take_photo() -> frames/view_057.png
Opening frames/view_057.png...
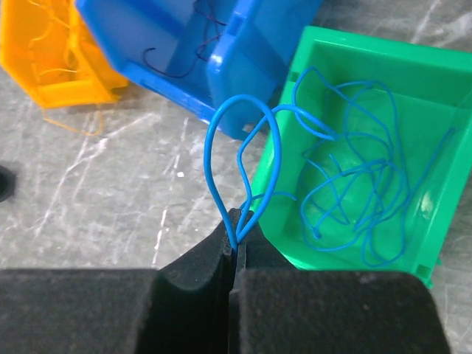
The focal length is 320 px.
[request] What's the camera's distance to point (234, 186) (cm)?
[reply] Estimated at 31.5 cm.
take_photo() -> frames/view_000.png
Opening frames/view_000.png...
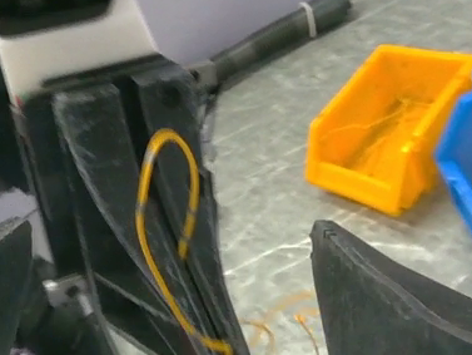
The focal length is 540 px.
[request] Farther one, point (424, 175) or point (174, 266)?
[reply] The farther one is point (424, 175).
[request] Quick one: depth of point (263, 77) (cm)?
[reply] 85.4 cm from the camera.
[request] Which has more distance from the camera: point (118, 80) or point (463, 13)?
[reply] Probably point (463, 13).
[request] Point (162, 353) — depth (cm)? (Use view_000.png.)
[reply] 20.6 cm from the camera.
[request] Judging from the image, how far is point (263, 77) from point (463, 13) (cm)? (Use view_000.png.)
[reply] It's about 29.1 cm.
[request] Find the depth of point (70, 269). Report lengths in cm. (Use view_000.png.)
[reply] 22.1 cm or so.
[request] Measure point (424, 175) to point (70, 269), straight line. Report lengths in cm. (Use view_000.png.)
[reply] About 42.5 cm, straight-line.
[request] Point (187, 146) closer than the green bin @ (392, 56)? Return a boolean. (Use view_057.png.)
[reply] False
